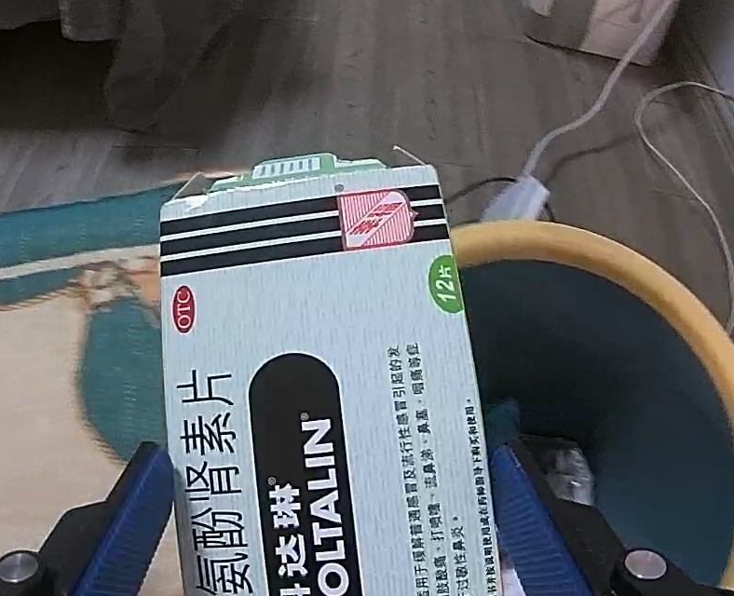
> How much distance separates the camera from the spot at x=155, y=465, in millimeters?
~104 mm
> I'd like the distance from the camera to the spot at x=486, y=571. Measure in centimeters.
~10.6 cm
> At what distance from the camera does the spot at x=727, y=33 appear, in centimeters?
~66.8 cm
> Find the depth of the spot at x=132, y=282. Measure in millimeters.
~292 mm
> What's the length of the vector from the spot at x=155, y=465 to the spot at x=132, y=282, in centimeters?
~21.0 cm
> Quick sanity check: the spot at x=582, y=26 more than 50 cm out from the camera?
Yes
